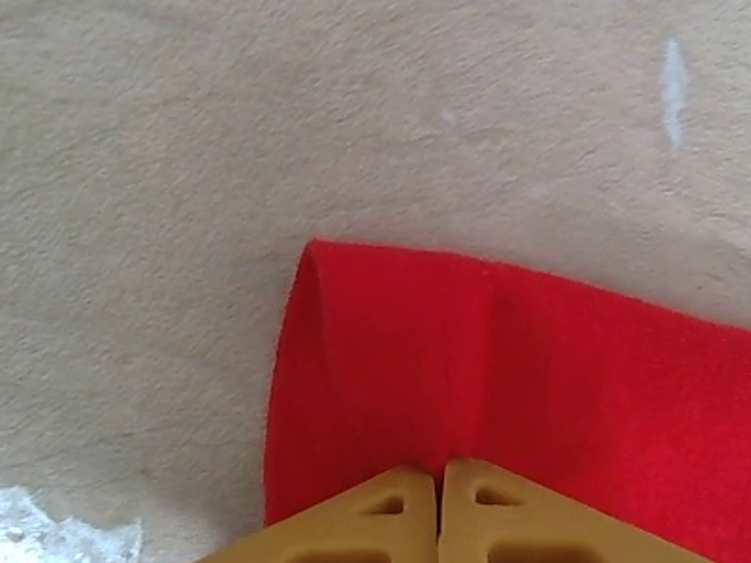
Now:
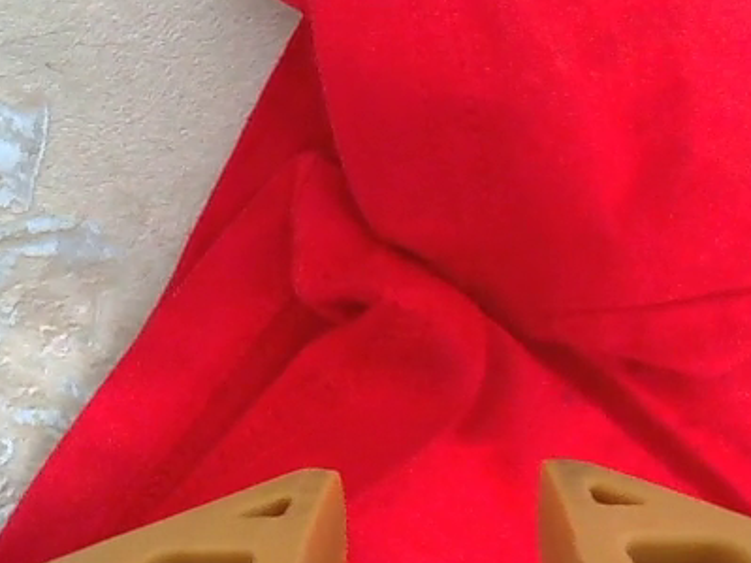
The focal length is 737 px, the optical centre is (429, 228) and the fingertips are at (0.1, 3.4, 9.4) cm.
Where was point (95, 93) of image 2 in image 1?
[205, 506]
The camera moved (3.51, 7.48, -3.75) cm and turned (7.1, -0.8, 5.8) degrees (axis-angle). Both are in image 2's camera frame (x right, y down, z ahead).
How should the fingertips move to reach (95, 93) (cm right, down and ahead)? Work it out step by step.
Match in image 1: (205, 506)
Lens distortion: small
Corrected for the turn = (205, 506) rotated by (-7.1, 0.8, -5.8) degrees = (239, 637)
Parallax in y = 637 − 93 = 544 px
Pixels from centre = 637 − 228 = 409 px
Depth = (focal length × move down − pixels from centre × move ahead) ÷ parallax = (737 × 7.48 − 409 × (-3.75)) ÷ 544 = (5512.76 − (-1533.75)) ÷ 544 = 7046.51 ÷ 544 = 13.0 cm
Right of the camera = (x − centre x) × depth ÷ focal length = (95 − 429) × 13.0 ÷ 737 = -5.9 cm
Down from the camera = (y − centre y) × depth ÷ focal length = (93 − 228) × 13.0 ÷ 737 = -2.4 cm
From the fingertips = (right, down, depth) − fingertips = (-5.9, -2.4, 13.0) − (0.1, 3.4, 9.4) = (-6.0, -5.8, 3.6) cm
Between the fingers? no
